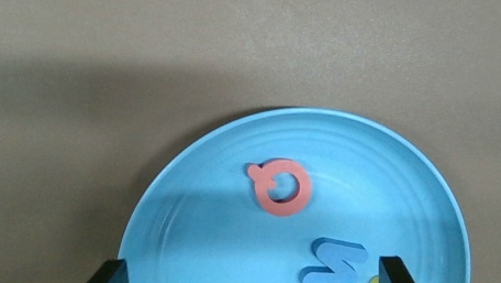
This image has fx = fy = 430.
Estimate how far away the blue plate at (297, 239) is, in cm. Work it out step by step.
Actual span ≈ 18.9 cm
Edge pixels: (123, 239), (466, 239)
Span in the image = 466 - 123 = 343 px
Depth = focal length * actual span / span in the image = 430 * 18.9 / 343 = 23.7 cm
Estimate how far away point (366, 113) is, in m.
0.255
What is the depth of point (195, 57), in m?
0.239
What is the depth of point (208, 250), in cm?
24.1
